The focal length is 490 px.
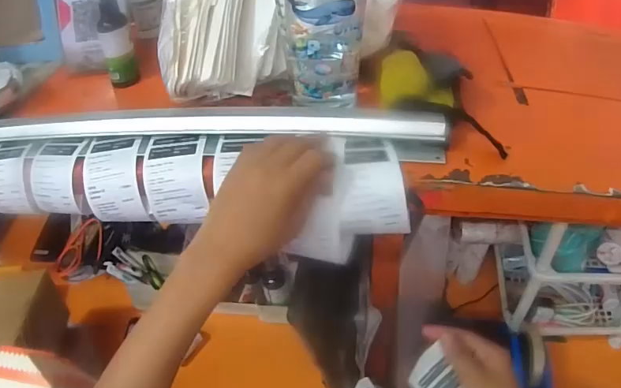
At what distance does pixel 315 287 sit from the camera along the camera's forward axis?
56.1 centimetres

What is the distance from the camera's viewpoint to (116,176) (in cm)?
42.1

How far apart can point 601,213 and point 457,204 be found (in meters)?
0.134

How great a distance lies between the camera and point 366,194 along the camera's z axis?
0.387m

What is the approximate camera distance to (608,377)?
24.45 inches

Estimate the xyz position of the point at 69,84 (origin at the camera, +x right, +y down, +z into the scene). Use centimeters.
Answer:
(-31.3, -14.5, 56.5)

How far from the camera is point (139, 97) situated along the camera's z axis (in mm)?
551

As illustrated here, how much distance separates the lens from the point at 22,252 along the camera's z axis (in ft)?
2.913

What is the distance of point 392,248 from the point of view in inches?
18.58

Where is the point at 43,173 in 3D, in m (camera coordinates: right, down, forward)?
(-0.272, -0.026, 0.439)

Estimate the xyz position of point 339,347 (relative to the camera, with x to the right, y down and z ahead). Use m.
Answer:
(0.034, 0.188, 0.574)

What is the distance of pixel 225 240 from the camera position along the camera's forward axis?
0.339 metres

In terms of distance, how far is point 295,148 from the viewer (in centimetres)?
36.7
